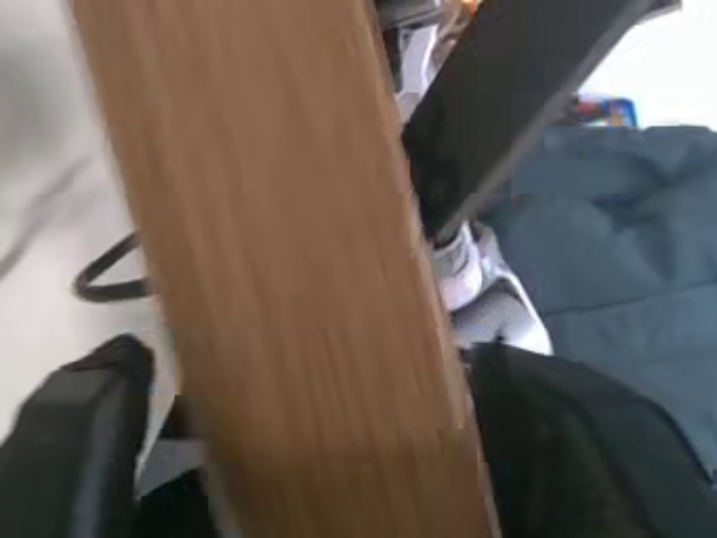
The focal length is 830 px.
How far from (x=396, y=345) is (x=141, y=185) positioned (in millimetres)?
31

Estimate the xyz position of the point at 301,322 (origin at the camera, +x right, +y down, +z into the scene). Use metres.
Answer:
(-0.006, 0.005, 0.083)

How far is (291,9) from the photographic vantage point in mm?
80

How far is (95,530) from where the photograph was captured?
0.067m

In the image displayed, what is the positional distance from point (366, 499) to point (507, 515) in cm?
1.6

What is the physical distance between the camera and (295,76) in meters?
0.080

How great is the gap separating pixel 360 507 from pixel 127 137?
1.77 inches

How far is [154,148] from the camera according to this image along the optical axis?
0.084 m

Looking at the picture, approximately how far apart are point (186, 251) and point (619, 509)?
4.6 centimetres

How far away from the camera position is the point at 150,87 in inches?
3.28

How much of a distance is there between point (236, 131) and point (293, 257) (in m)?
0.014

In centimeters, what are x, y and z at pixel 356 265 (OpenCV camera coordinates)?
(0.0, 0.0, 8.1)

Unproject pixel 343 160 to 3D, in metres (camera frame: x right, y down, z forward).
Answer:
(-0.002, -0.010, 0.080)

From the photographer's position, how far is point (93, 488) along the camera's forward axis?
0.229 feet

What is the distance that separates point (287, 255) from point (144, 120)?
0.020m

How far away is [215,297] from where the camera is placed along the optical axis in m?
0.084

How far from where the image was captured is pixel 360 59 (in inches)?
3.13

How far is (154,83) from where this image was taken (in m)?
0.083
